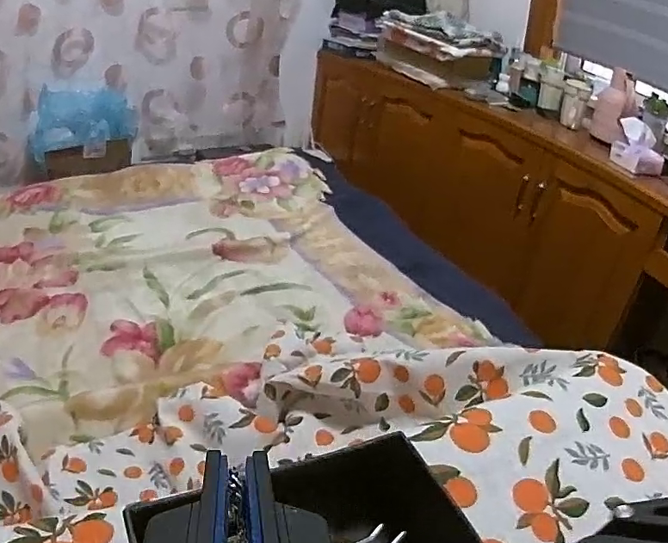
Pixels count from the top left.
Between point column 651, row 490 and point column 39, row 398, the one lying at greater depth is point column 39, row 398.
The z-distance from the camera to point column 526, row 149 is 1.42 m.
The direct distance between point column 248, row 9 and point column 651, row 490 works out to 1.97 m.
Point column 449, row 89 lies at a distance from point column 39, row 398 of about 1.52 m.
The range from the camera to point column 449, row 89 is 1.66 m.
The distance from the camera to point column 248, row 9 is 1.82 m.
